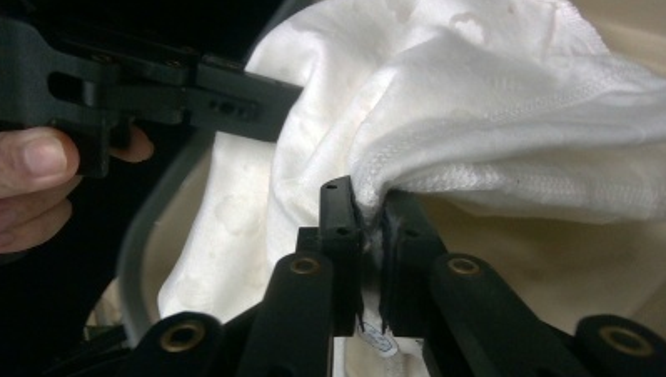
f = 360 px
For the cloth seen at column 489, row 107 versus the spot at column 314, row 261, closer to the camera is the spot at column 314, row 261.
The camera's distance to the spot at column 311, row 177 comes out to 11.5 centimetres.
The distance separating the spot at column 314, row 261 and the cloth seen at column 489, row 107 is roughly 7.7 centimetres.
